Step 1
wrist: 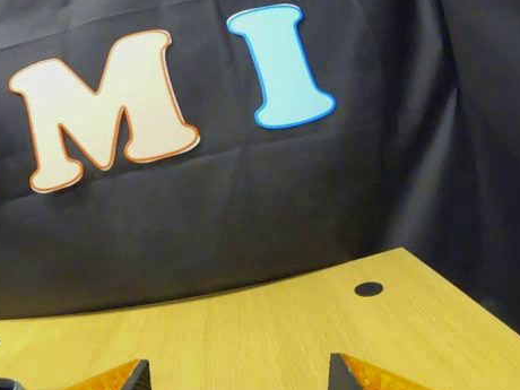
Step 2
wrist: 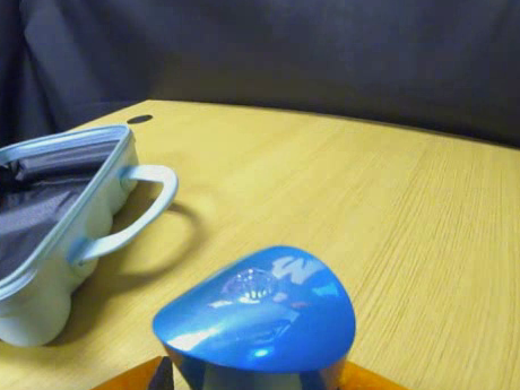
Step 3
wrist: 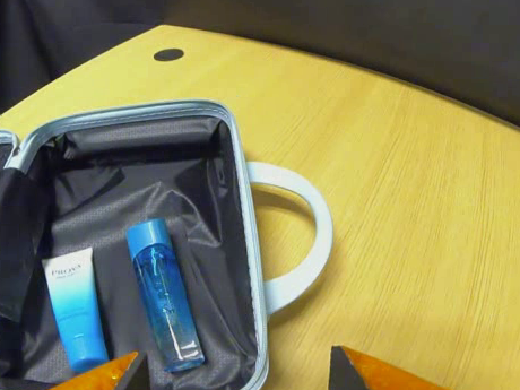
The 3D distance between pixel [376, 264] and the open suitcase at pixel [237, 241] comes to 14.5 cm.
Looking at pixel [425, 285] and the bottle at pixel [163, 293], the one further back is pixel [425, 285].
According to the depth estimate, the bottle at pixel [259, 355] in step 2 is 7.0 cm from the camera.
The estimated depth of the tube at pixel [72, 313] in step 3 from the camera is 24.8 cm.
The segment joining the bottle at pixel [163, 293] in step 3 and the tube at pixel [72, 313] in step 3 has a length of 8.0 cm.
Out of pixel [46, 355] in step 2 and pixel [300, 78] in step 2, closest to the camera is pixel [46, 355] in step 2.
